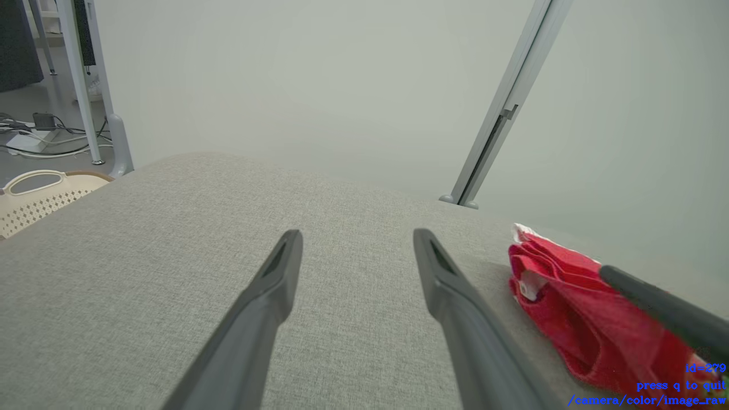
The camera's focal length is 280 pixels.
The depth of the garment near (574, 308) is 8.1 inches.
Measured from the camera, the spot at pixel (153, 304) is 7.8 inches away.
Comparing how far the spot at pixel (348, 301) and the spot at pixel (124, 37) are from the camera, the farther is the spot at pixel (124, 37).
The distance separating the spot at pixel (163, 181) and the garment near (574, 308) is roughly 17.4 inches.
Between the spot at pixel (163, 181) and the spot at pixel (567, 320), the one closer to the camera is the spot at pixel (567, 320).
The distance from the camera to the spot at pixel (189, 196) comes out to 12.5 inches.
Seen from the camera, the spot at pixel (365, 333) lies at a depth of 8.2 inches.
